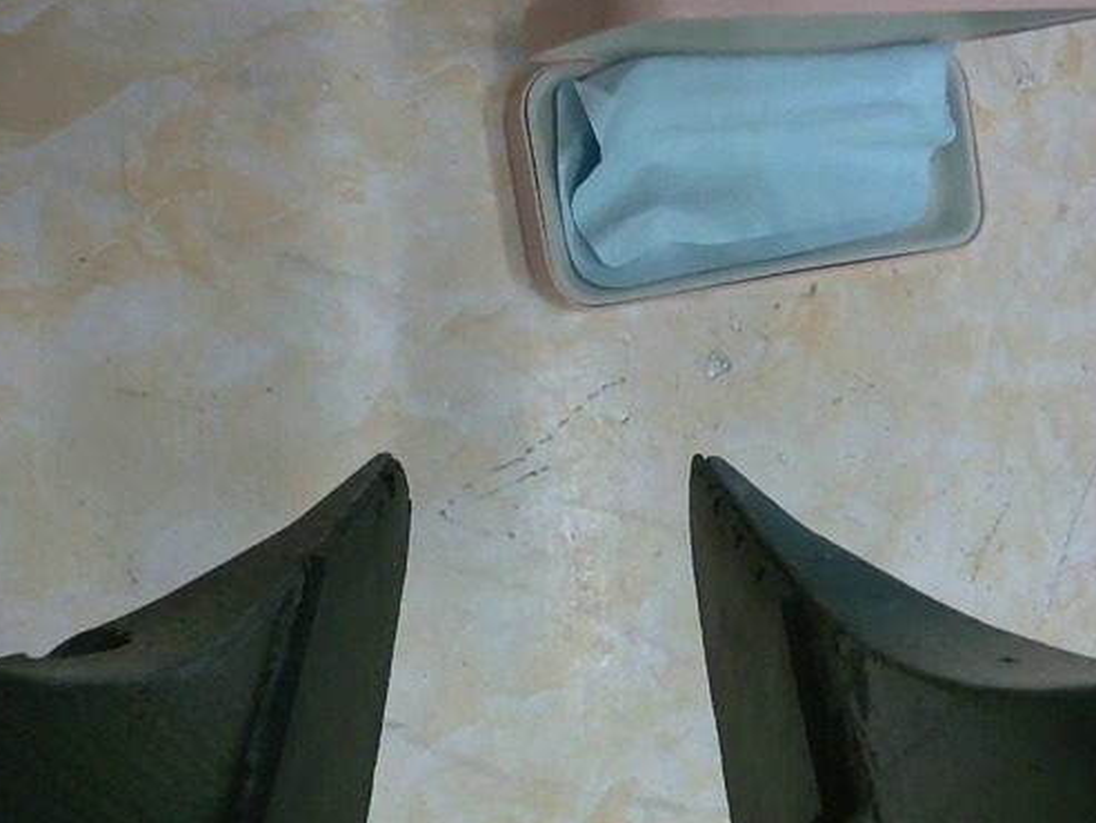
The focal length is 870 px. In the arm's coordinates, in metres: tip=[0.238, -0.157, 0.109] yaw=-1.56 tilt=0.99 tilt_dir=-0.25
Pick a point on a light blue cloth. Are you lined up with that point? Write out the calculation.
Light blue cloth: at (699, 161)
Going straight down, the gripper lands at: (430, 461)
Gap right in the image ≈ 0.080 m
Gap up in the image ≈ 0.089 m
Image right, in the arm's axes = (cos(yaw), sin(yaw)) = (cos(-1.56), sin(-1.56)) = (0.011, -1.000)
Image up, in the arm's axes = (-sin(yaw), cos(yaw)) = (1.000, 0.011)
Move = gap right × image right + gap up × image up = 0.080 × (0.011, -1.000) + 0.089 × (1.000, 0.011) = (0.090, -0.079) m
New position = tip + move = (0.238, -0.157) + (0.090, -0.079) = (0.328, -0.236) m
Length of the move = √(0.090² + (-0.079)²) = 0.120 m
Lined up (within 0.02 m)? 0.120 ≥ 0.02, so no
